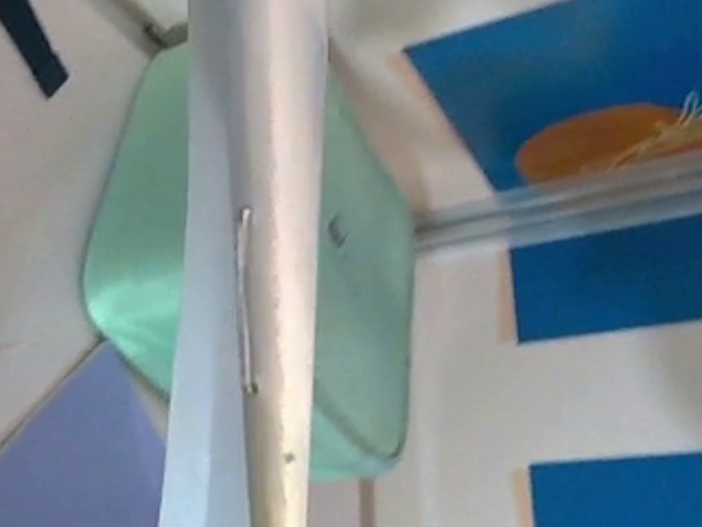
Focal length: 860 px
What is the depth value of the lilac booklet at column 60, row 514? 39.2 cm.
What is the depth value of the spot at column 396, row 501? 80.5 cm.
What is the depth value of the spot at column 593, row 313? 79.7 cm.
